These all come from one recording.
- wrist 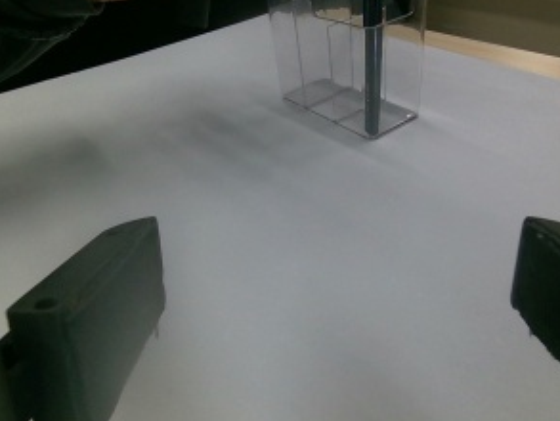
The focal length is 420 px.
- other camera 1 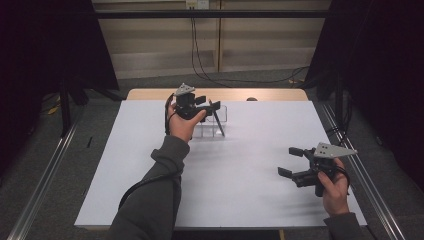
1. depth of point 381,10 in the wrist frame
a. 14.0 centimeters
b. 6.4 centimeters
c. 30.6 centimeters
c
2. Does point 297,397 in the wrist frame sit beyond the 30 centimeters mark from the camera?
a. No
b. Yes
a
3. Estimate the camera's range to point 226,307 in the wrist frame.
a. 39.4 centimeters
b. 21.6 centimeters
b
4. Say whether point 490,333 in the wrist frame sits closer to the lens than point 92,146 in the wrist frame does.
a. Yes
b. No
a
